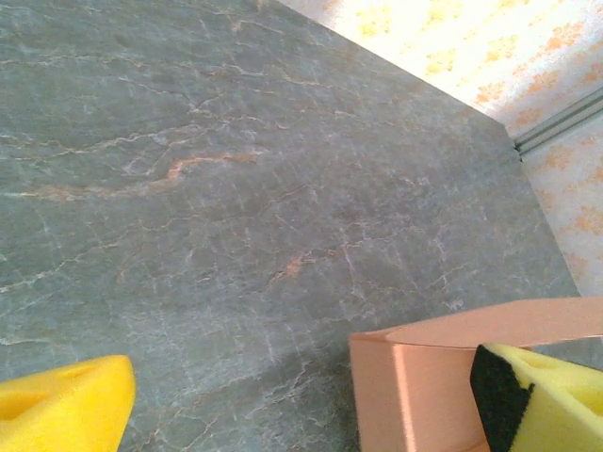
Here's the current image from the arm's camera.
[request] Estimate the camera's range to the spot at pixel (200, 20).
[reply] 35.1 centimetres from the camera.
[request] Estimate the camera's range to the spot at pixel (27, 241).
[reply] 19.8 centimetres from the camera.
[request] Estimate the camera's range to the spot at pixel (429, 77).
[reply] 59.7 centimetres from the camera.
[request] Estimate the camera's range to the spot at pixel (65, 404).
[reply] 7.0 centimetres from the camera.
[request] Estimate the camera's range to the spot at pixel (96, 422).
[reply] 7.9 centimetres from the camera.
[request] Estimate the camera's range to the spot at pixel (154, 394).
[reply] 20.2 centimetres from the camera.
